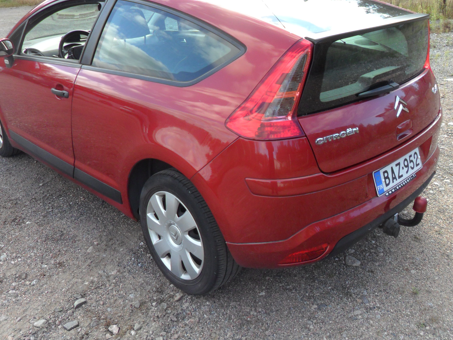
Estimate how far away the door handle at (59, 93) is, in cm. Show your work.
Endpoints: (51, 91), (69, 95)
Real span ≈ 11.2 cm
Span in pixels = √((69 - 51)² + (95 - 91)²) = 18 px
Focal length ≈ 440 px
Depth = focal length × real span / span in pixels = 440 × 11.2 / 18 = 273.8 cm
